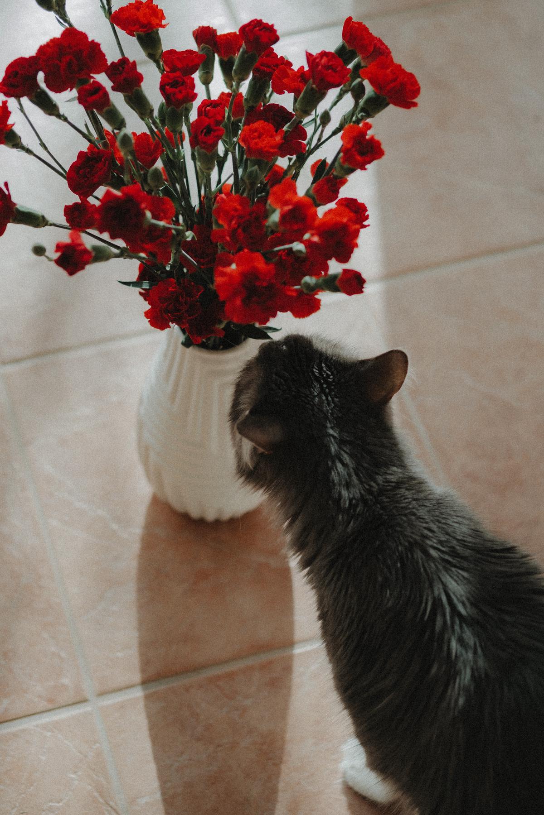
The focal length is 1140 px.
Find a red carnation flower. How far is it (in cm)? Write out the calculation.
Position in the image: (247, 287)
Edge pixels: (225, 252), (266, 323)
Size in pixels = √((266 − 225)² + (323 − 252)²) = 82 px
Real size ≈ 5.9 cm
Depth = focal length × real size / size in pixels = 1140 × 5.9 / 82 = 82.0 cm
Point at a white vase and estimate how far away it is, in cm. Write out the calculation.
Position in the image: (192, 429)
Edge pixels: (176, 327), (201, 517)
Size in pixels = √((201 − 176)² + (517 − 327)²) = 192 px
Real size ≈ 19.4 cm
Depth = focal length × real size / size in pixels = 1140 × 19.4 / 192 = 115.2 cm
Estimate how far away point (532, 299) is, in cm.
148.4
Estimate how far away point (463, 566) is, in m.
0.957
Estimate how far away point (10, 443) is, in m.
1.346
